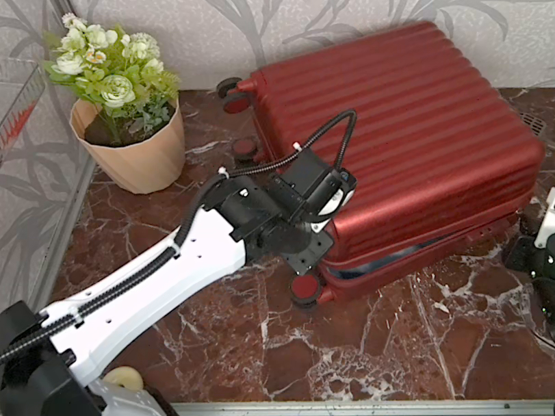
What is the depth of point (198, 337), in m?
0.864
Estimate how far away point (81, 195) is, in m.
1.084
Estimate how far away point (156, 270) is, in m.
0.465
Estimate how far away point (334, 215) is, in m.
0.740
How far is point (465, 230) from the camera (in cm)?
85.1
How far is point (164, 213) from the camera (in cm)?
102.8
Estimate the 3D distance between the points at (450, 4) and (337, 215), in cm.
59.0
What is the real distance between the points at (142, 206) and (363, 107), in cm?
50.6
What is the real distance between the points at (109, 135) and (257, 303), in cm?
42.3
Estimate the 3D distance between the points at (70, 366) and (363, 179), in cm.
48.2
